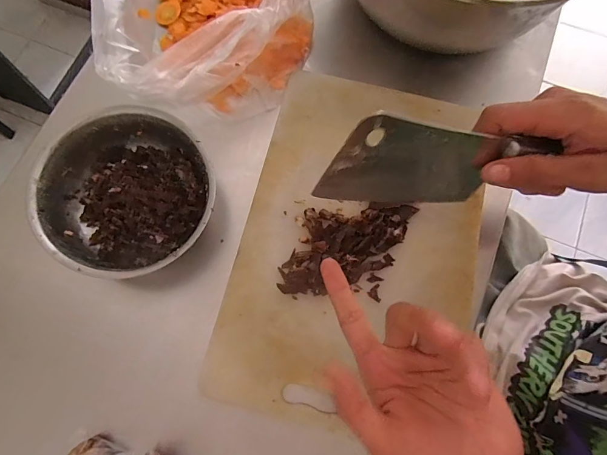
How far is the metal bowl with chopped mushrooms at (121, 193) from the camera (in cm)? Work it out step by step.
Edges: (28, 197), (215, 197)
Actual size ≈ 17.7 cm
Size in the image = 215 - 28 = 187 px
Focal length ≈ 360 px
Depth = focal length * actual size / size in the image = 360 * 17.7 / 187 = 34.1 cm
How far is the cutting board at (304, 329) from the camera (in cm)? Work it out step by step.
Edges: (405, 93), (315, 422)
Actual size ≈ 33.2 cm
Size in the image = sqrt((405 - 315)^2 + (422 - 93)^2) = 341 px
Depth = focal length * actual size / size in the image = 360 * 33.2 / 341 = 35.0 cm
